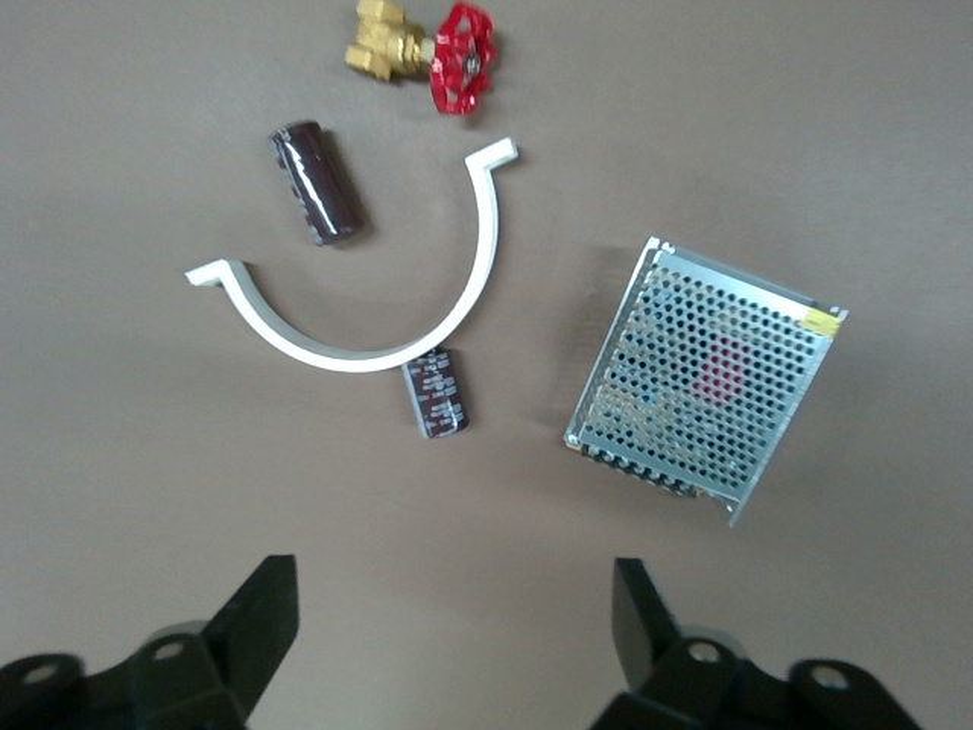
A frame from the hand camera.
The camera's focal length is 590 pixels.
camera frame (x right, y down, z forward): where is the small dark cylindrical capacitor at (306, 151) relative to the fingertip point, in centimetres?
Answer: [-8.8, -17.9, 14.7]
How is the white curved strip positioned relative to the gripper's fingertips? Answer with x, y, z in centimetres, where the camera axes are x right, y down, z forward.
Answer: [-14.1, -11.8, 16.8]
